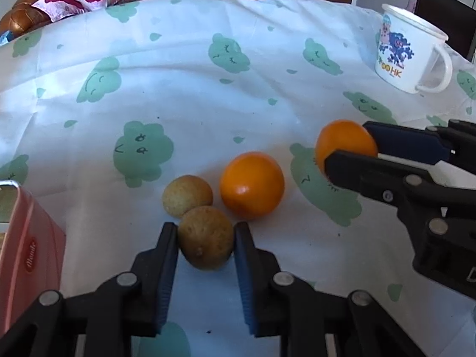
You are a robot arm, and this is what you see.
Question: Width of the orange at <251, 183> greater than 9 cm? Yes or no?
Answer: No.

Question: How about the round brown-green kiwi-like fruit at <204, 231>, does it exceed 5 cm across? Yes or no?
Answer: No.

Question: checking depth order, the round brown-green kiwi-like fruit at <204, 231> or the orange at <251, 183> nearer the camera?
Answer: The round brown-green kiwi-like fruit.

